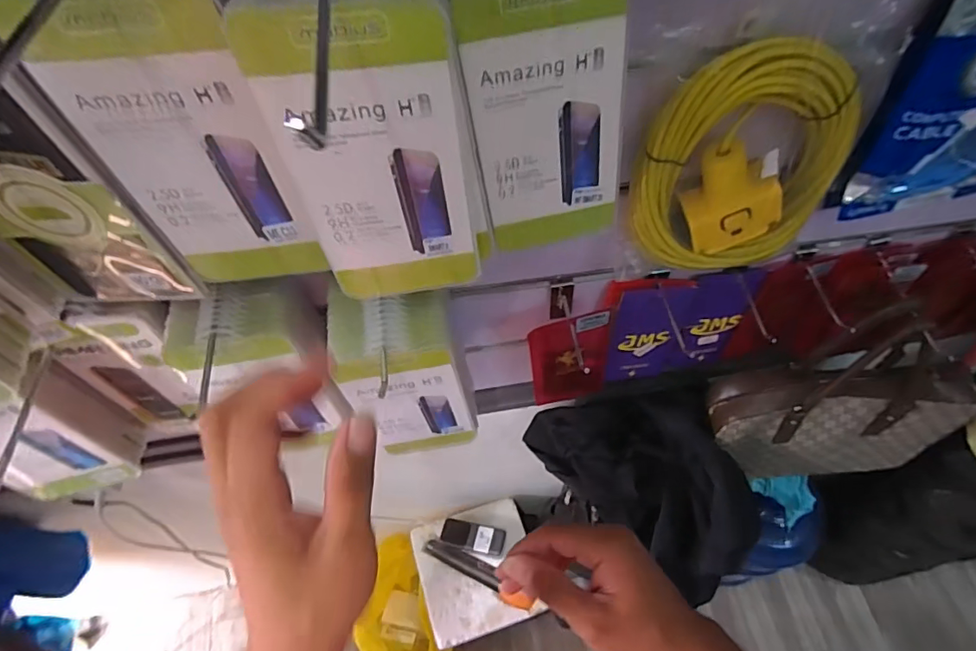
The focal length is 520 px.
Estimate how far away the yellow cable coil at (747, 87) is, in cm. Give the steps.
Edges: (748, 42), (747, 265)
Real size ≈ 17.2 cm
Size in the image = √((748 - 747)² + (265 - 42)²) = 223 px
Depth = focal length · real size / size in the image = 520 · 17.2 / 223 = 40.1 cm
